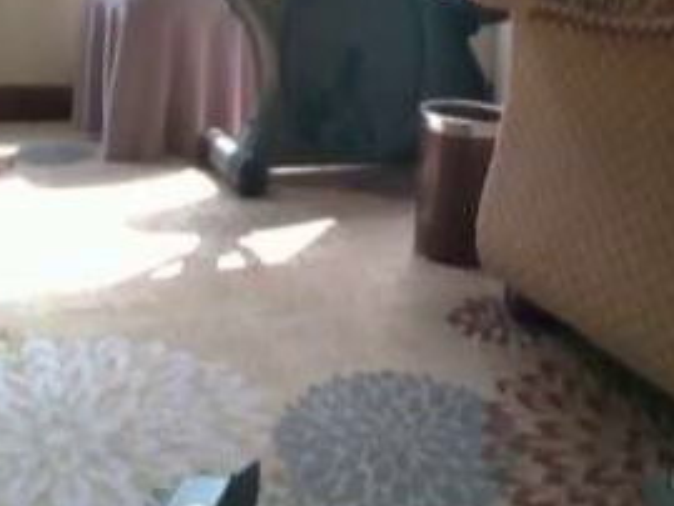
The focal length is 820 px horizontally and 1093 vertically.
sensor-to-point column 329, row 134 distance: 2.39 m.
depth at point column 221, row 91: 2.53 m.
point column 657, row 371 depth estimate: 1.20 m.
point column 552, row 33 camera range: 1.44 m.
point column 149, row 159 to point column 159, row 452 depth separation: 1.32 m.
